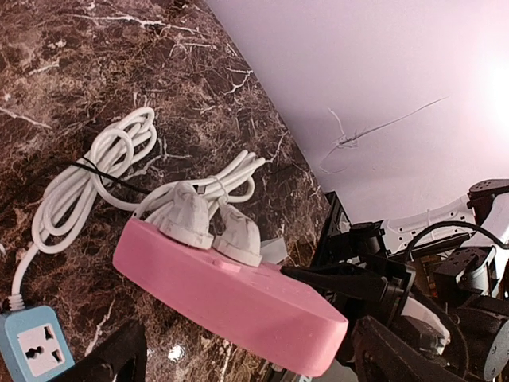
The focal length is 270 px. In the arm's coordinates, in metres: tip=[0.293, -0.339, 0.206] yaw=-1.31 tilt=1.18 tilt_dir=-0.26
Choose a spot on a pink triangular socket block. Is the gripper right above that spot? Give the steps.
Pink triangular socket block: pixel (266, 312)
Going straight down, the gripper lands at: (90, 320)
Gap right in the picture ≈ 0.020 m
Gap up in the picture ≈ 0.011 m
Picture right, in the arm's axes = (cos(yaw), sin(yaw)) = (cos(-1.31), sin(-1.31)) = (0.258, -0.966)
Picture up, in the arm's axes = (-sin(yaw), cos(yaw)) = (0.966, 0.258)
Move = gap right · picture right + gap up · picture up = 0.020 · (0.258, -0.966) + 0.011 · (0.966, 0.258) = (0.016, -0.016) m
New position = tip + move = (0.293, -0.339) + (0.016, -0.016) = (0.309, -0.355) m
Length of the move = √(0.016² + (-0.016)²) = 0.023 m
Lined up (within 0.02 m)? 0.023 ≥ 0.02, so no
